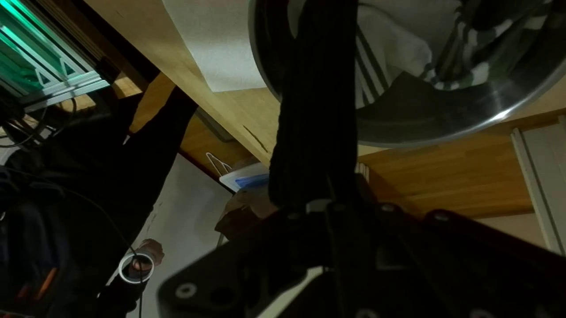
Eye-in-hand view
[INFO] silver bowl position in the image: [397, 138]
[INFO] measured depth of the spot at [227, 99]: 534 mm
